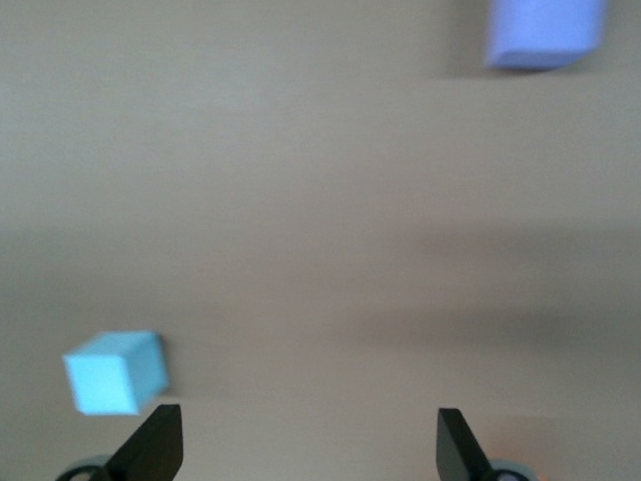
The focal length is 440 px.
| the purple cube at (x=545, y=25) sideways correction (m; positive means left) | -0.152 |
| the blue cube at (x=116, y=372) horizontal side vs hand | left |
| gripper advance to level with the blue cube at (x=116, y=372) (m) | 0.239 |
| the purple cube at (x=545, y=25) ahead of fingertips along the tool axis (m) | 0.156 |
| Fingers up or down in cam image for the purple cube at (x=545, y=25) | up |
